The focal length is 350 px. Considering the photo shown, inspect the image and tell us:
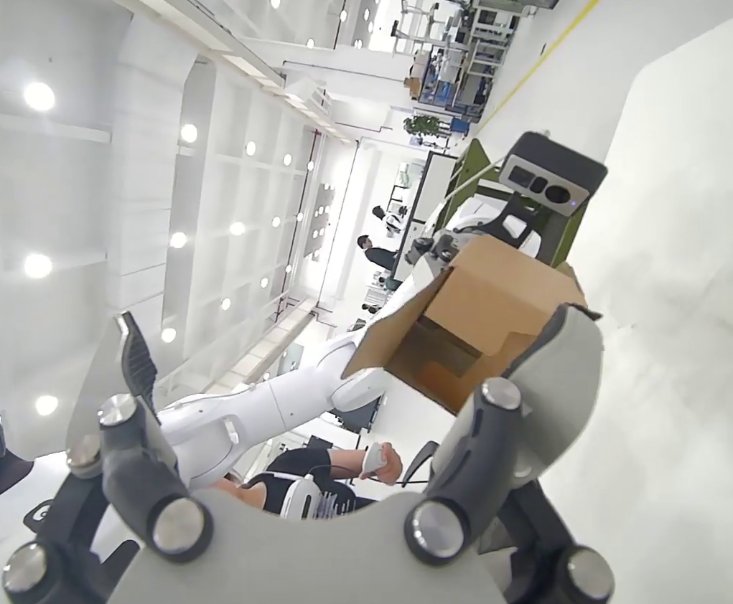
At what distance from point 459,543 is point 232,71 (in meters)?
5.40

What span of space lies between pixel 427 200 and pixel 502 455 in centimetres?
157.4

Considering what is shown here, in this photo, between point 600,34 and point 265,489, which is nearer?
point 265,489

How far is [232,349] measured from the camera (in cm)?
584.0

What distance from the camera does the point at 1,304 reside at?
2.59 metres

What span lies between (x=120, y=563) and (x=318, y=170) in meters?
6.47

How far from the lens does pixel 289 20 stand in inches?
184.65

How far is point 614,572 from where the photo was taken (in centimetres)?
32.8

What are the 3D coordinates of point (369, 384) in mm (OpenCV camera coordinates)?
(1, 121, 522)

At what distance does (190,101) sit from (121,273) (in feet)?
7.73

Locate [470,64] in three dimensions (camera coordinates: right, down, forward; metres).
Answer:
(1.249, -2.863, 4.034)

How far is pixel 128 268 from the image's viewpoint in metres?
3.60

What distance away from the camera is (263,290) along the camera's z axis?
6.24 meters

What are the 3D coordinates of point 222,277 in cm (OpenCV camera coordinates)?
(-226.9, -39.3, 514.1)

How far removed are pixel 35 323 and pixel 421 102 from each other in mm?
5120

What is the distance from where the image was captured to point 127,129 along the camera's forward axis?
10.267ft

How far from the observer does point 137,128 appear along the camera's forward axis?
323.3 cm

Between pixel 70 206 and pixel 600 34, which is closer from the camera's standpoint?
pixel 600 34

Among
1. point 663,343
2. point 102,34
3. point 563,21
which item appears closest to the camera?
point 663,343

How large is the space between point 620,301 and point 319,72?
207.65 inches

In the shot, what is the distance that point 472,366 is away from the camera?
0.21m

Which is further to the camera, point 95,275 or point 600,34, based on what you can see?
point 95,275

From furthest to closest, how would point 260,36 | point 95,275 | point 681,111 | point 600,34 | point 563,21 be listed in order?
point 260,36 > point 95,275 > point 563,21 > point 600,34 > point 681,111
